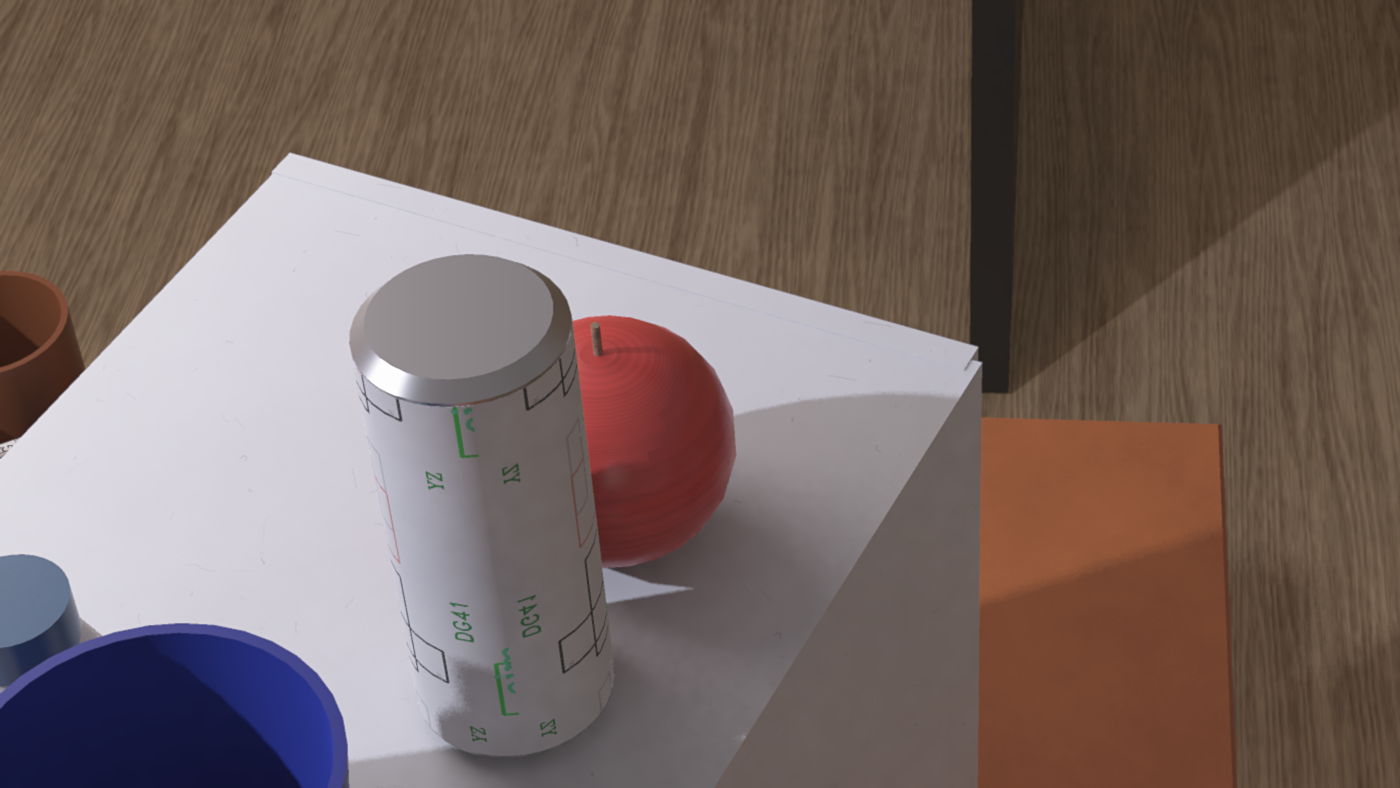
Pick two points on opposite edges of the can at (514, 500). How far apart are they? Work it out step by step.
True size ≈ 5.2 cm
Edges: (384, 526), (591, 486)
Apparent size = √((591 - 384)² + (526 - 486)²) = 211 px
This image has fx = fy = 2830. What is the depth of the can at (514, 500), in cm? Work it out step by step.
Distance = focal length · true size / apparent size = 2830 · 5.2 / 211 = 69.7 cm
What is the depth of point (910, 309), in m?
2.585
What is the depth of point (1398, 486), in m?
2.382
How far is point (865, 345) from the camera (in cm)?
85.4
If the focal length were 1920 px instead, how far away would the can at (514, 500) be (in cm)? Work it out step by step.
Distance = focal length · true size / apparent size = 1920 · 5.2 / 211 = 47.3 cm
